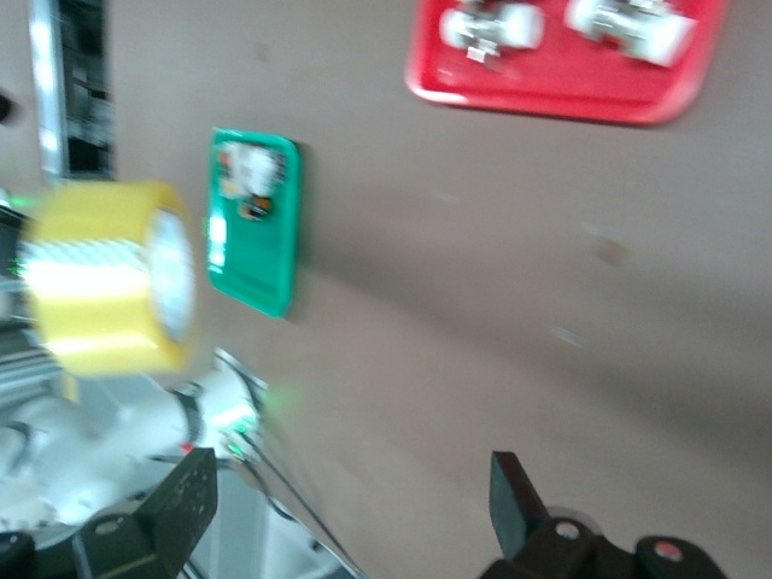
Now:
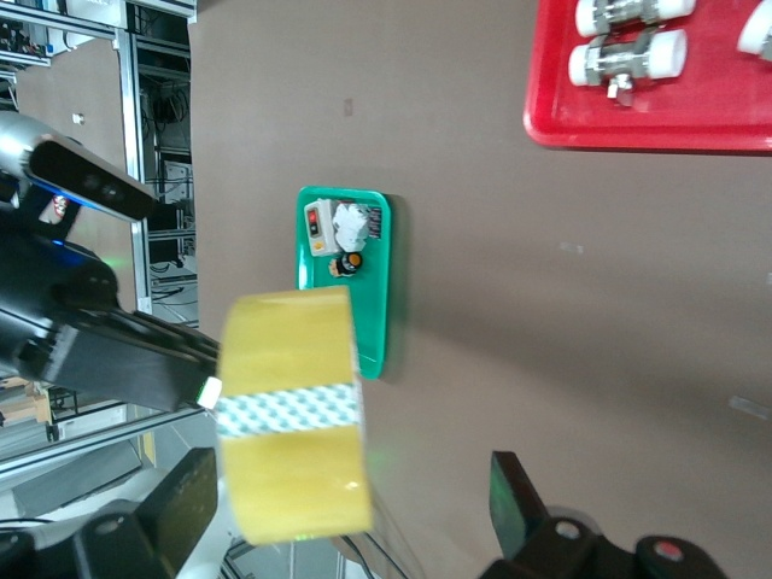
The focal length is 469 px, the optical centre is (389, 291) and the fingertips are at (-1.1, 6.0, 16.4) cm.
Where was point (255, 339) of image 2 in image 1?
[72, 207]
